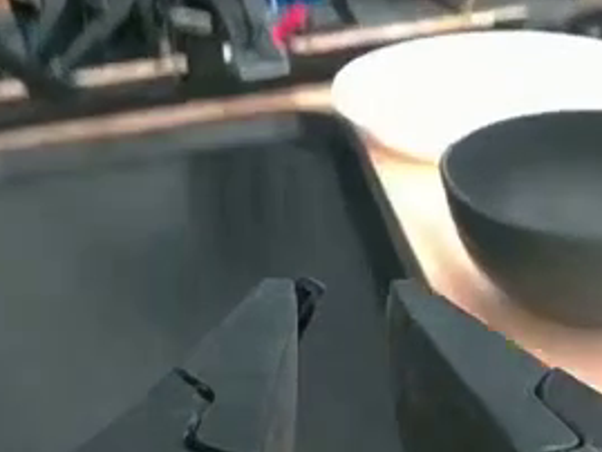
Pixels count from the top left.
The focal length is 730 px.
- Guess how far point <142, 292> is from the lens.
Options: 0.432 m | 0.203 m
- 0.432 m
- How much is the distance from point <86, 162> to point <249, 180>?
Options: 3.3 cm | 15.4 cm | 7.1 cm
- 15.4 cm
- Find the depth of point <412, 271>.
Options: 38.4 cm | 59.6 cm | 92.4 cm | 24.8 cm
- 38.4 cm
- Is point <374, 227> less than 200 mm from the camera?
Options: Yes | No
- No
